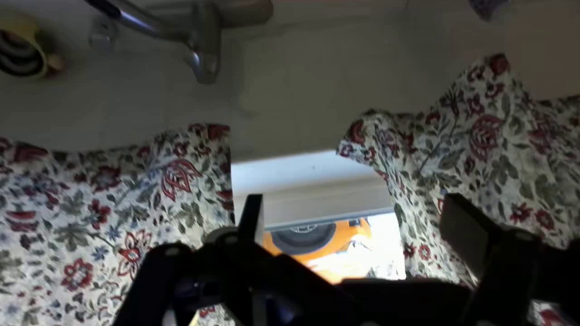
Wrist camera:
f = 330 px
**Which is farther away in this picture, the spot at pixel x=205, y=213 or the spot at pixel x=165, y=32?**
The spot at pixel x=165, y=32.

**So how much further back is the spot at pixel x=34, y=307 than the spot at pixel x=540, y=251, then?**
About 9.9 inches.

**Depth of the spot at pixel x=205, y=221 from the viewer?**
About 12.9 inches.

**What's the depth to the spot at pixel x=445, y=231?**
About 6.1 inches.

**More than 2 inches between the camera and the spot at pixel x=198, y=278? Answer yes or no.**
Yes.

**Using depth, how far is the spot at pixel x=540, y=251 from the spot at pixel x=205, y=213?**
About 10.9 inches.

